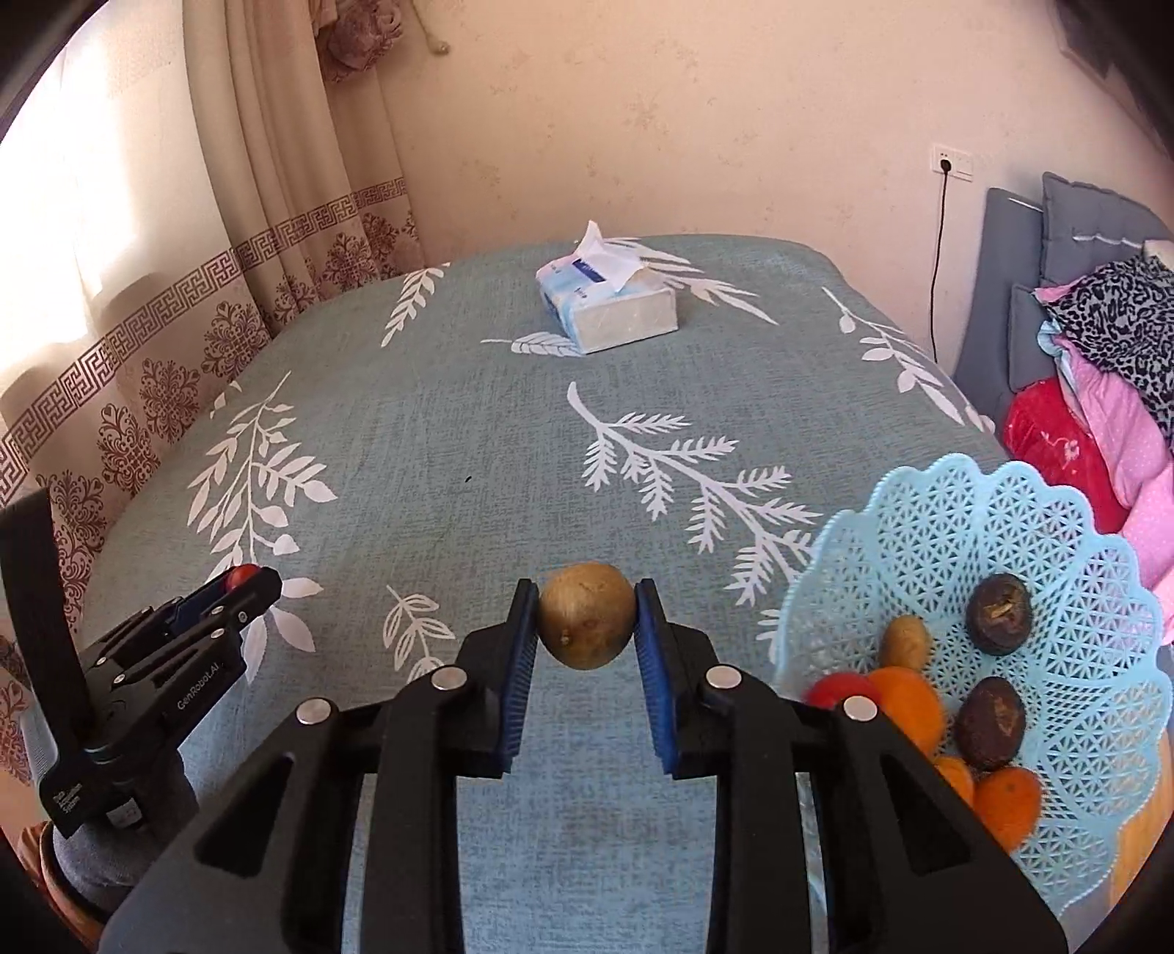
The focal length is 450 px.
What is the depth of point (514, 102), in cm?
80.3
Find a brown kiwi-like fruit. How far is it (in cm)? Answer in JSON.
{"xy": [585, 624], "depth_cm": 10.7}
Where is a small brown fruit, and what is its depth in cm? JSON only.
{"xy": [906, 643], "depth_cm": 14.3}
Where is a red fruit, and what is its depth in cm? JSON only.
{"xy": [837, 690], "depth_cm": 12.4}
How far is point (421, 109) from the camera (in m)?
0.80
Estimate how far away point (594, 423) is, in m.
0.30
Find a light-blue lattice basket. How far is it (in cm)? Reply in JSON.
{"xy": [954, 529], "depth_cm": 16.5}
